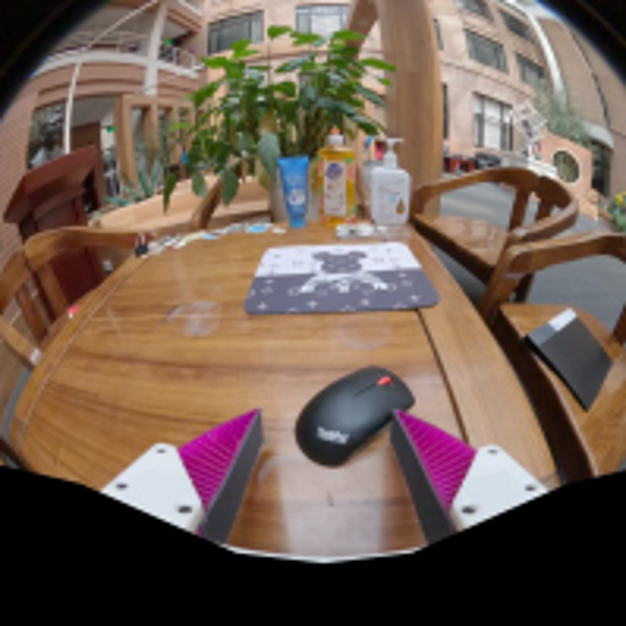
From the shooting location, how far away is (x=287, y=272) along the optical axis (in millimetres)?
419

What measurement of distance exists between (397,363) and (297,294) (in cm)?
16.6

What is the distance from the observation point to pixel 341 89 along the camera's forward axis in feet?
2.437

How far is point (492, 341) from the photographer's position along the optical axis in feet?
0.863

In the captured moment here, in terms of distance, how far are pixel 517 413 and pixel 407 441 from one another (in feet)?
0.521

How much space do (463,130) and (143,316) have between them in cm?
763.1

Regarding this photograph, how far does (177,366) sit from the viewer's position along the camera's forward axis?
0.270 metres

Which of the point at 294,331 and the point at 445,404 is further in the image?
the point at 294,331

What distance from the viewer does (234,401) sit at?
0.761 feet

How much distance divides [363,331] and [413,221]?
1.069 metres

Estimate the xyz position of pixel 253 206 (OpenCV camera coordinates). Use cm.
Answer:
(-39.3, -69.5, 167.1)

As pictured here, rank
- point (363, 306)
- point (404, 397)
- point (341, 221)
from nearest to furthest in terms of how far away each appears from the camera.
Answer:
1. point (404, 397)
2. point (363, 306)
3. point (341, 221)

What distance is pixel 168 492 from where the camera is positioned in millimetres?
67

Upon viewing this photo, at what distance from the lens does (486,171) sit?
1072 millimetres

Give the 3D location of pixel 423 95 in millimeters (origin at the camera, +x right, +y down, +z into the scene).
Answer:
(611, -1245, 1092)

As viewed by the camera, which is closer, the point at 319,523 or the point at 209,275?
the point at 319,523

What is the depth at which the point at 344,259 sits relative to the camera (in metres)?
0.439

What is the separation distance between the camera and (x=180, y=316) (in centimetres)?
34.5

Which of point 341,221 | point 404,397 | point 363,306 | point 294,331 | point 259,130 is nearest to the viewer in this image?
point 404,397

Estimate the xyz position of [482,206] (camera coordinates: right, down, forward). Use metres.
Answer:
(2.259, -1.444, 2.966)

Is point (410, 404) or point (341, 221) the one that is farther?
point (341, 221)

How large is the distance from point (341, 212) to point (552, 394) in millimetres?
593

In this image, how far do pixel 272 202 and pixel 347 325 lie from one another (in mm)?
849
